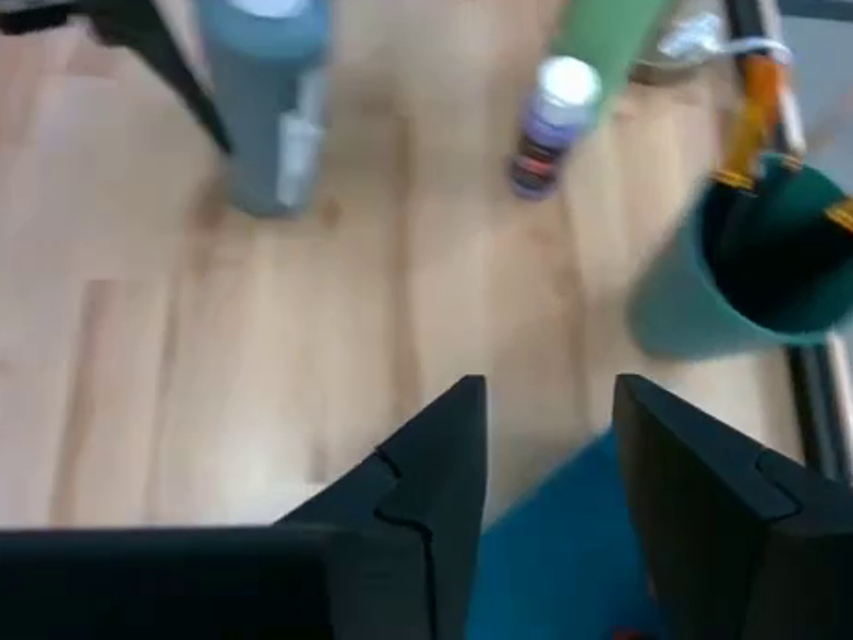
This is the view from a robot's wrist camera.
Operator: Identify which of the green bottle at <617, 4> and the teal cup is farther from the gripper's fingertips.
Robot: green bottle
Operator: If the green bottle at <617, 4> stays put, which way does the grey white-capped bottle at <261, 11> go to reach it, right or left?
Robot: right
Operator: The grey white-capped bottle at <261, 11> is the goal: which vertical direction on screen gets the teal cup there?
Robot: up
Operator: Toward which side of the image, left or right, must the small purple bottle at <560, 111> move to be horizontally centred?
Robot: left
